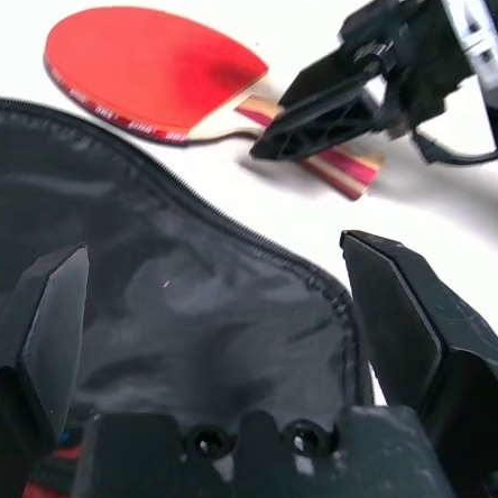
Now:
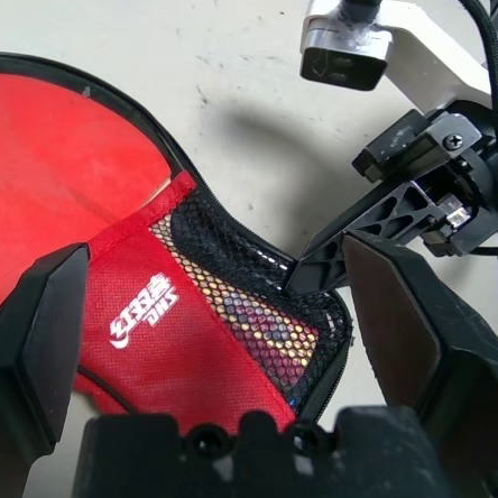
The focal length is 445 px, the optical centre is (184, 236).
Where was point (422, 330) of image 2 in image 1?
on the gripper
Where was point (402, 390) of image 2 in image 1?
on the gripper
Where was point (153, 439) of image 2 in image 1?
on the gripper
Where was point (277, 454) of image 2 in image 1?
on the gripper
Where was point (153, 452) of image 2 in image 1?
on the gripper
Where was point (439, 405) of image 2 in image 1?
on the gripper
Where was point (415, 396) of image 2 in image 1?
on the gripper
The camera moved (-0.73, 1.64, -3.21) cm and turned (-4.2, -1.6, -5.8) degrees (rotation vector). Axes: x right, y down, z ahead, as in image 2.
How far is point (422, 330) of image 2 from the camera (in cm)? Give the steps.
Same point in image 1: it moves with the camera, so can't triangulate
Depth ≈ 8.2 cm
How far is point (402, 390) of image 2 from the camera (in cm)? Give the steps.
Same point in image 1: it moves with the camera, so can't triangulate
Depth ≈ 8.9 cm
